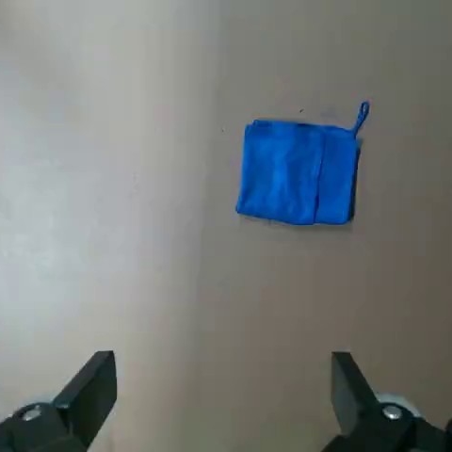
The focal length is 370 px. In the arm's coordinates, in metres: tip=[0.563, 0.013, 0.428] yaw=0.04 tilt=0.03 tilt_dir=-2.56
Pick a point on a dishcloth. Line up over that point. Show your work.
Dishcloth: at (298, 171)
Spot straight below the gripper: (249, 226)
Offset right in the image ≈ 0.076 m
Offset up in the image ≈ 0.085 m
Image right, in the arm's axes = (cos(yaw), sin(yaw)) = (cos(0.04), sin(0.04)) = (0.999, 0.040)
Image up, in the arm's axes = (-sin(yaw), cos(yaw)) = (-0.040, 0.999)
Move = offset right × image right + offset up × image up = 0.076 × (0.999, 0.040) + 0.085 × (-0.040, 0.999) = (0.073, 0.088) m
Goal = tip + move = (0.563, 0.013) + (0.073, 0.088) = (0.636, 0.101) m
Length of the move = √(0.073² + 0.088²) = 0.114 m
Lined up to begin with (within 0.02 m)? 0.114 ≥ 0.02, so no
